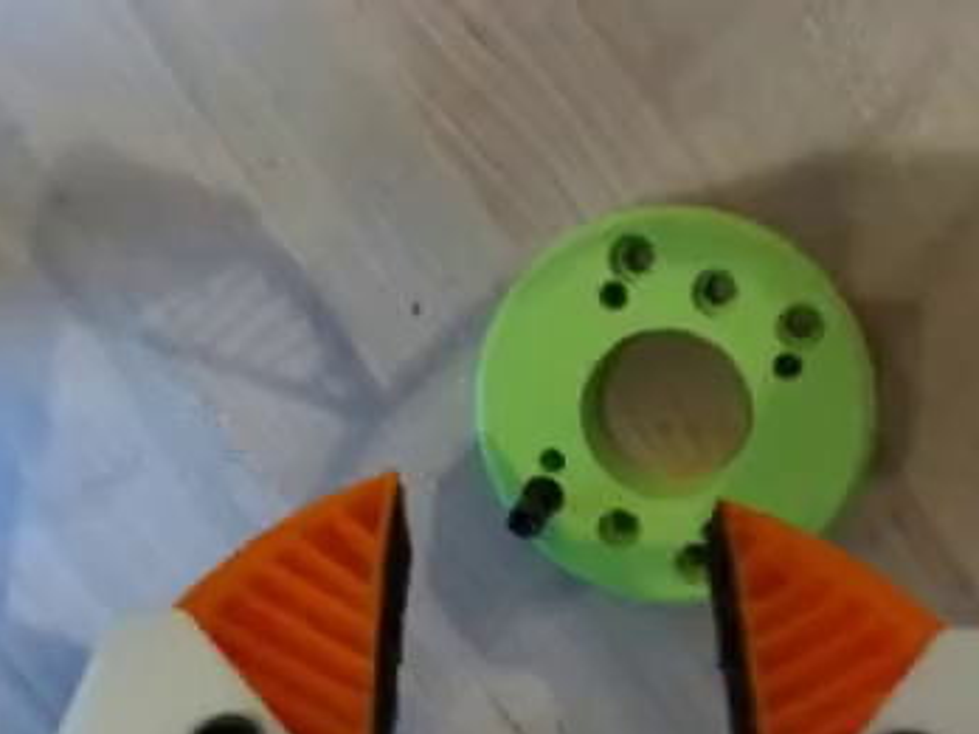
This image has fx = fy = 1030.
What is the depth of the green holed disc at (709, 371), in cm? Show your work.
Real size ≈ 8.6 cm
Endpoints: (502, 494), (839, 295)
Size in pixels = √((839 - 502)² + (494 - 295)²) = 391 px
Depth = focal length · real size / size in pixels = 1030 · 8.6 / 391 = 22.7 cm
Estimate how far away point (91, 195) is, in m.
0.268
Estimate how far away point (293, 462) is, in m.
0.272
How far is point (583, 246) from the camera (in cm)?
22.2
